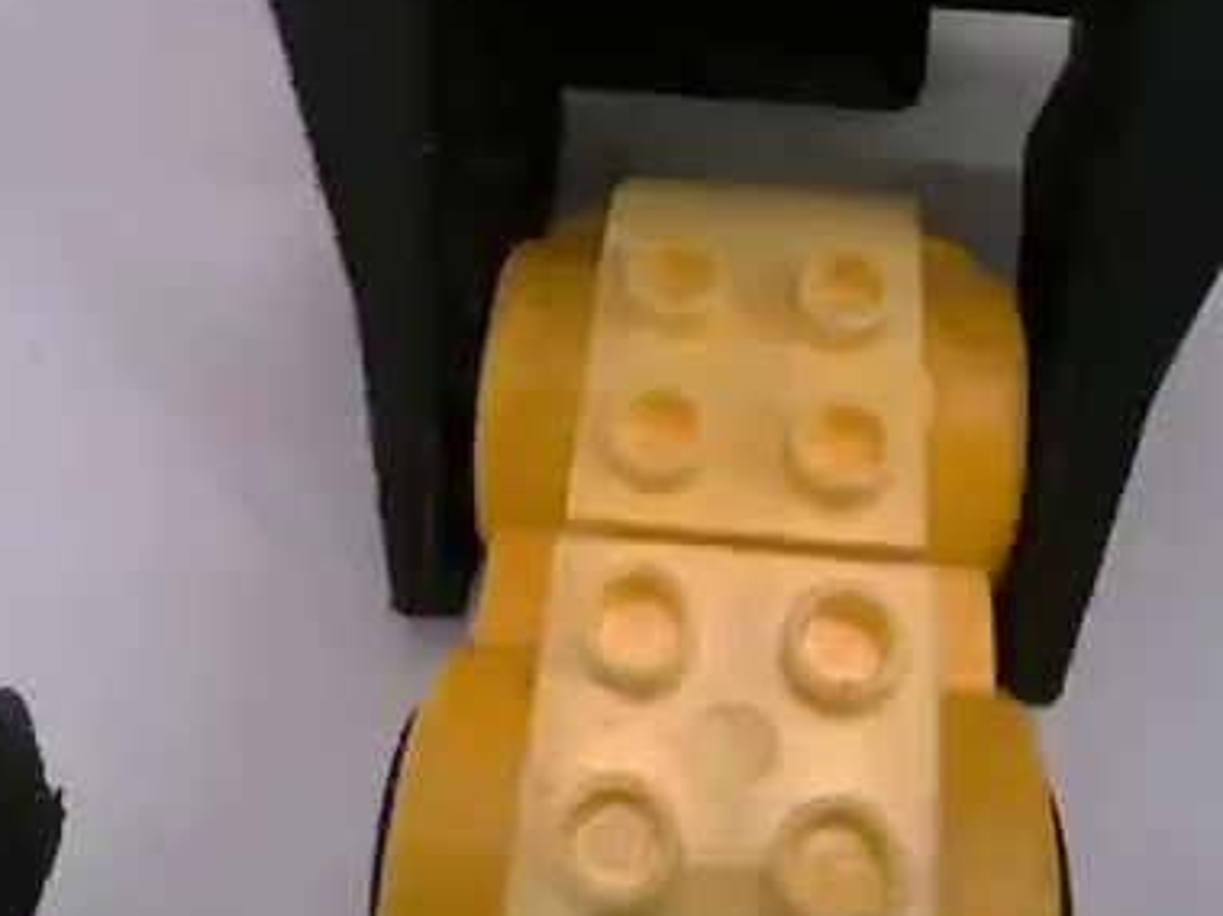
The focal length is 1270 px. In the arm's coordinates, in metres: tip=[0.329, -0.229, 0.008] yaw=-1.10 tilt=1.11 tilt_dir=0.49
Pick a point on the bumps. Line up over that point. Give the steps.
Bumps: at (843, 649)
Where the gripper would land: (667, 786)
Gap right in the picture ≈ 0.015 m
Gap up in the picture ≈ 0.012 m
Picture right, in the arm's axes = (cos(yaw), sin(yaw)) = (cos(-1.10), sin(-1.10)) = (0.454, -0.891)
Picture up, in the arm's axes = (-sin(yaw), cos(yaw)) = (0.891, 0.454)
Move = gap right · picture right + gap up · picture up = 0.015 · (0.454, -0.891) + 0.012 · (0.891, 0.454) = (0.018, -0.008) m
New position = tip + move = (0.329, -0.229) + (0.018, -0.008) = (0.347, -0.237) m
Distance to move = √(0.018² + (-0.008)²) = 0.01970 m
Already lined up (within 0.02 m)? 0.01970 < 0.02, so yes
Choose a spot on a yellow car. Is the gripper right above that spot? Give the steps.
Yellow car: at (727, 772)
Where the gripper would land: (667, 786)
Gap right in the picture ≈ 0.005 m
Gap up in the picture ≈ 0.001 m
Picture right, in the arm's axes = (cos(yaw), sin(yaw)) = (cos(-1.10), sin(-1.10)) = (0.454, -0.891)
Picture up, in the arm's axes = (-sin(yaw), cos(yaw)) = (0.891, 0.454)
Move = gap right · picture right + gap up · picture up = 0.005 · (0.454, -0.891) + 0.001 · (0.891, 0.454) = (0.003, -0.004) m
New position = tip + move = (0.329, -0.229) + (0.003, -0.004) = (0.332, -0.233) m
Distance to move = √(0.003² + (-0.004)²) = 0.005 m
Lined up (within 0.02 m)? 0.005 < 0.02, so yes
